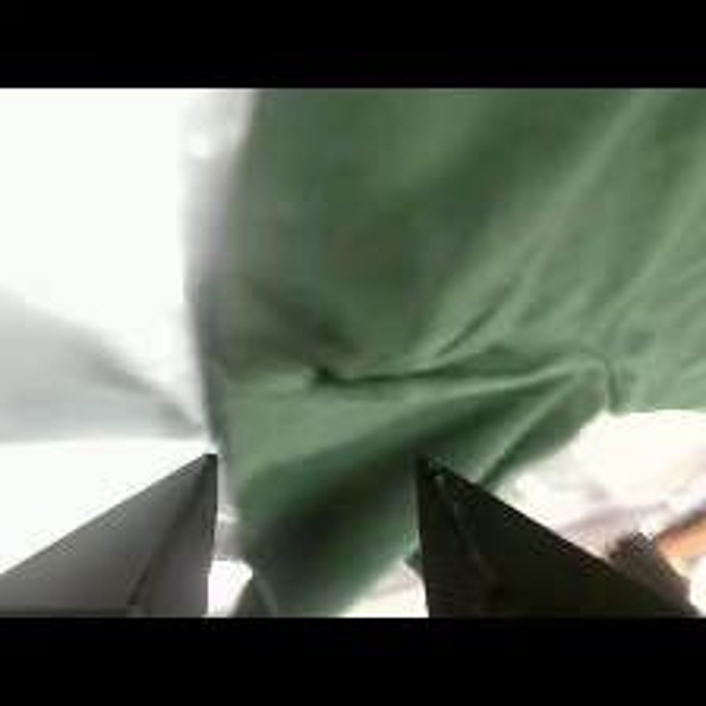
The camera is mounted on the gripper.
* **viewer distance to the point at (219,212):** 14.2 cm.
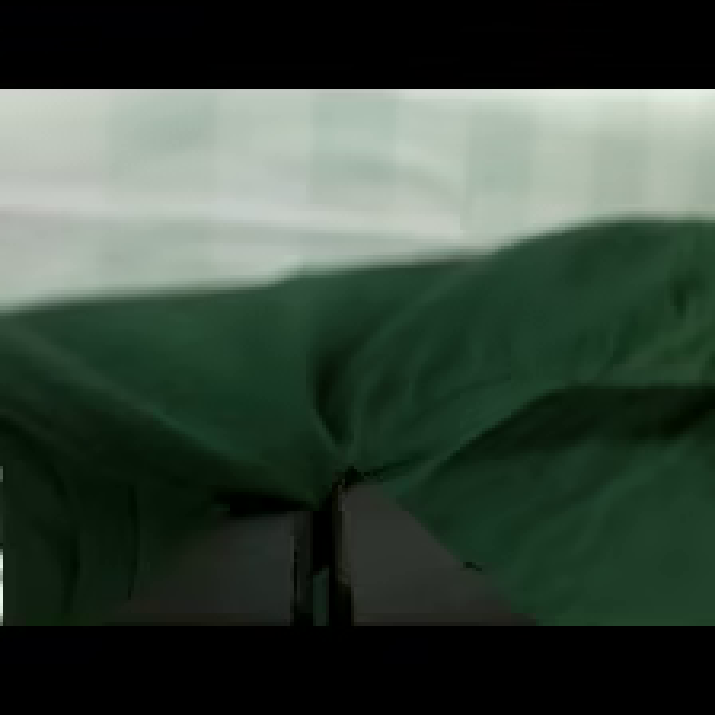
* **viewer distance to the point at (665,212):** 40.3 cm.
